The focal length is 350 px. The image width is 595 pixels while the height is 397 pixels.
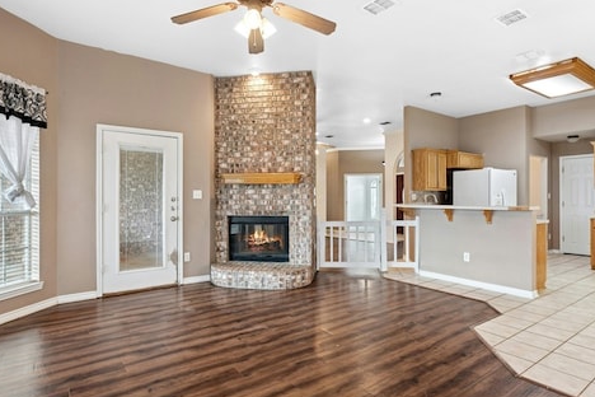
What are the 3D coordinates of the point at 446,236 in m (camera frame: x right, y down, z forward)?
(2.16, 0.55, 5.02)

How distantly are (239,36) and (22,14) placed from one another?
2.03m

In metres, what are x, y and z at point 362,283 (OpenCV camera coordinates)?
(0.89, 1.16, 4.70)

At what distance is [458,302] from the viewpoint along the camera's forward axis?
3888mm

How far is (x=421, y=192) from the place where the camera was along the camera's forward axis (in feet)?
21.4

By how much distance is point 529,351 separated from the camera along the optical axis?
2570mm

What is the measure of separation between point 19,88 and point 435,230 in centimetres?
528

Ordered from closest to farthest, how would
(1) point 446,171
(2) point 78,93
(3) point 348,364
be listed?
(3) point 348,364, (2) point 78,93, (1) point 446,171

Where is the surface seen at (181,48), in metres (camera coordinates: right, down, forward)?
(-1.34, -1.71, 4.01)

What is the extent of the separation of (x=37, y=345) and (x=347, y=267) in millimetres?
4157

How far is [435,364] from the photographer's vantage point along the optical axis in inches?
92.4

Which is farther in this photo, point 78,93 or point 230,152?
point 230,152

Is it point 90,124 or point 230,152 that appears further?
point 230,152

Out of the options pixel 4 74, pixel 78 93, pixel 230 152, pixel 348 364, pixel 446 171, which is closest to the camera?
pixel 348 364

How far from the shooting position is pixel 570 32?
3620mm

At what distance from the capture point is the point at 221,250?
477cm

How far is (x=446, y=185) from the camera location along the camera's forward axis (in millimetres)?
6521

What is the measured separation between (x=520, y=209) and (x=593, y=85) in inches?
98.1

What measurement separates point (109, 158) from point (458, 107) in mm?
5824

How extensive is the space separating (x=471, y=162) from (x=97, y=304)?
650 cm

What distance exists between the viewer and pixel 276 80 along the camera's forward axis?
4.85 m

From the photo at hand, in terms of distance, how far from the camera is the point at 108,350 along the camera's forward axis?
2.52 meters

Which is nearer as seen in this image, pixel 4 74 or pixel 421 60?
pixel 4 74
